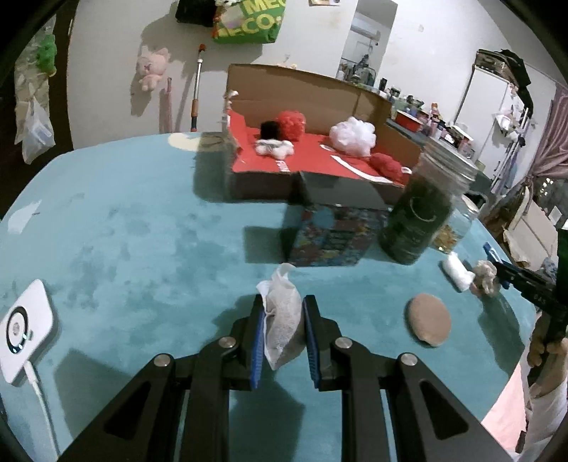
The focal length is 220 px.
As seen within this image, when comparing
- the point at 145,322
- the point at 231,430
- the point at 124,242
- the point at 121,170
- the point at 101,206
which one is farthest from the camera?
the point at 121,170

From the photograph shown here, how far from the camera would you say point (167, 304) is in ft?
0.425

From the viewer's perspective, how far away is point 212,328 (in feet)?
0.415

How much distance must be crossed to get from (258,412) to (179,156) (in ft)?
1.045

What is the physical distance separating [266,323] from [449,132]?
186.3 centimetres

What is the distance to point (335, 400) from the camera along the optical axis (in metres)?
0.108

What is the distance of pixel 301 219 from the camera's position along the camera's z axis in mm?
140

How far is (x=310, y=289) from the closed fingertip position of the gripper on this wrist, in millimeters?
39

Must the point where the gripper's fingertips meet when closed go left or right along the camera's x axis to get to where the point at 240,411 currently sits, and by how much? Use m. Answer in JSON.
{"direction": "left", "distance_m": 0.025}

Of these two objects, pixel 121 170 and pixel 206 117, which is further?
pixel 206 117

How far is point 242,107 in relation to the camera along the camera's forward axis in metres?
0.354

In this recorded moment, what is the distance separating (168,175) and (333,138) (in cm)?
30.6

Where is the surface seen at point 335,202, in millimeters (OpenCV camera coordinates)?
(33, -28, 135)

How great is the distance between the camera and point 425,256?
0.745 ft

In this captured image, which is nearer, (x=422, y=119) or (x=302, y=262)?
(x=302, y=262)

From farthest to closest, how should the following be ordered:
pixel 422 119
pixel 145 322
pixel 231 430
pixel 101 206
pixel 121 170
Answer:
pixel 422 119, pixel 121 170, pixel 101 206, pixel 145 322, pixel 231 430

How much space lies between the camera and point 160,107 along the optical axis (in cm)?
92.7

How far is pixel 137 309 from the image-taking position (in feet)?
0.395

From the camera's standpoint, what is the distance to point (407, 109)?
3.659 feet

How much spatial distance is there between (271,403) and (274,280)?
0.075m

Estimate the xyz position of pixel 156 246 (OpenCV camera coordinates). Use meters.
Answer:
(-0.107, 0.000, 0.159)

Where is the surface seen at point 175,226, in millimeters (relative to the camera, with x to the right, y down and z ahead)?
(-98, -18, 180)

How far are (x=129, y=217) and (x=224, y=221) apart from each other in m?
0.100

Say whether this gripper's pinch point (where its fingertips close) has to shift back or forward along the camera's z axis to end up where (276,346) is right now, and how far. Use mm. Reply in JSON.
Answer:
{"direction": "back", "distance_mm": 29}

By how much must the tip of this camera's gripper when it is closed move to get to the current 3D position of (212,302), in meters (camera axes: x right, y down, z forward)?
(-0.049, 0.003, 0.009)

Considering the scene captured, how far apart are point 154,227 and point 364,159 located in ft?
1.274

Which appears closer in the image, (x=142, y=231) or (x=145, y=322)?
(x=145, y=322)
